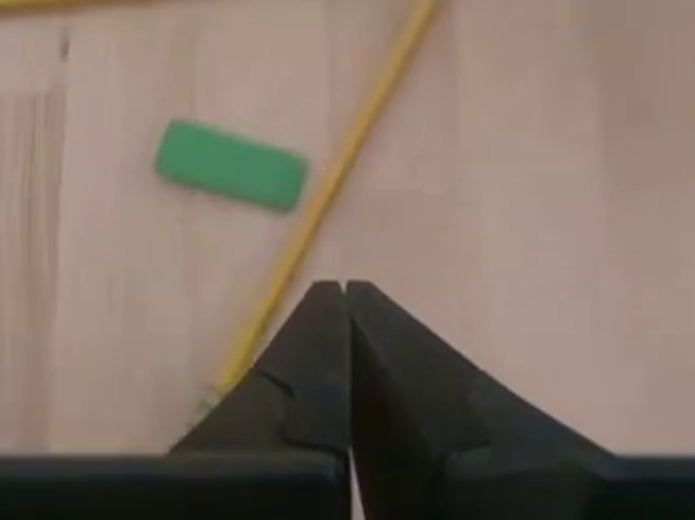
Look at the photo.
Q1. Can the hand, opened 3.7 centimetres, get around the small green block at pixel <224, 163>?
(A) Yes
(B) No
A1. (A)

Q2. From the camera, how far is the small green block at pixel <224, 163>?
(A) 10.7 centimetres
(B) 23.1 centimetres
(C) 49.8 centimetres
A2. (B)

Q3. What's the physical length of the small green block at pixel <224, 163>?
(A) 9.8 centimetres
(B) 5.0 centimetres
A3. (B)

